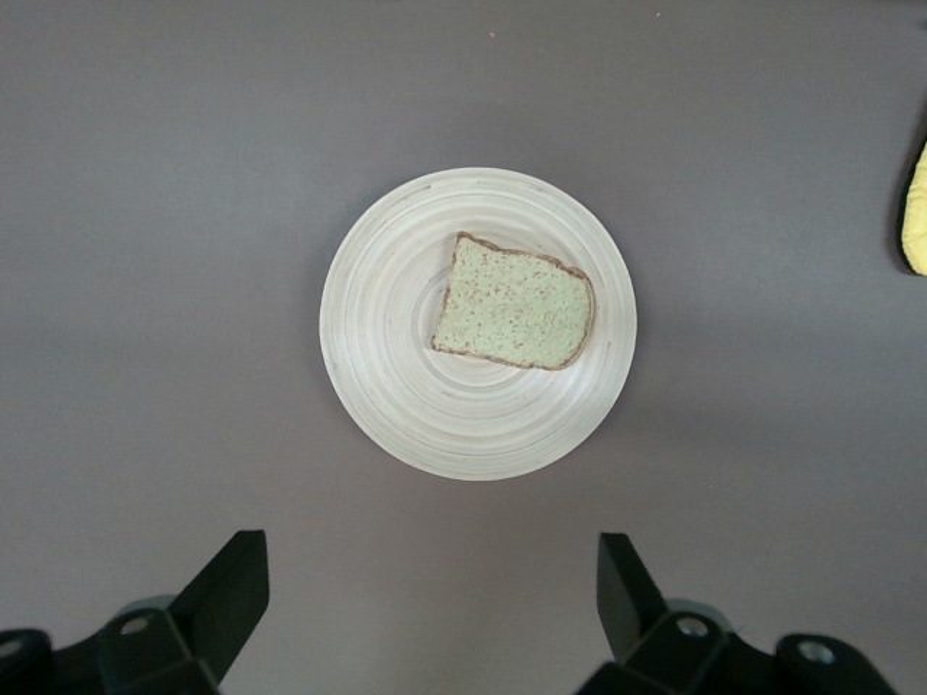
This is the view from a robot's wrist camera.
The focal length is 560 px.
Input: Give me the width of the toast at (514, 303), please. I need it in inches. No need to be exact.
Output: Looks like 6 in.
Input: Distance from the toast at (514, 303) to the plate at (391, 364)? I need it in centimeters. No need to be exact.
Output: The distance is about 14 cm.
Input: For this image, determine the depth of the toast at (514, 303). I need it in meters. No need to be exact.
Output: 0.54 m from the camera.
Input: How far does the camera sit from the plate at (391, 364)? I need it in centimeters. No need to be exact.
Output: About 57 cm from the camera.
